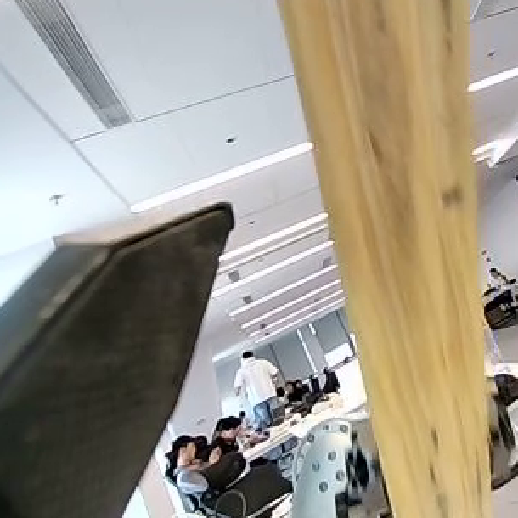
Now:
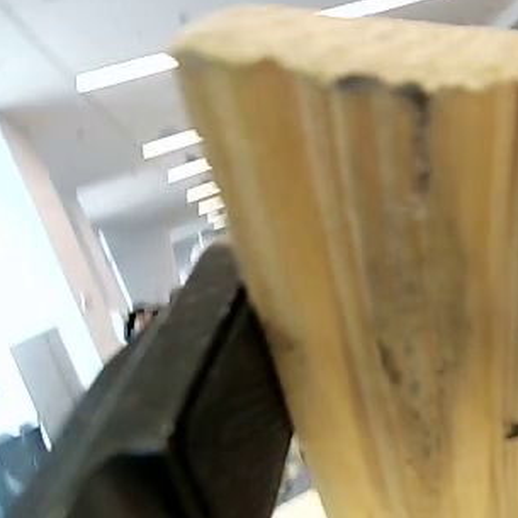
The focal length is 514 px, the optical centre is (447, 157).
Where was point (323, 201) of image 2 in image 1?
moved
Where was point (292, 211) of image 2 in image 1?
moved
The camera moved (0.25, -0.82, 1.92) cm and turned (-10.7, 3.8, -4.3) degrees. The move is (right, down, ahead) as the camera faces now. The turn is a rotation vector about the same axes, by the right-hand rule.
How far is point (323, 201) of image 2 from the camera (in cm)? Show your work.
Same point in image 1: it moved, so can't triangulate
Depth ≈ 5.7 cm
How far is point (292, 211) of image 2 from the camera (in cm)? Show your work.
Same point in image 1: it moved, so can't triangulate
Depth ≈ 5.8 cm
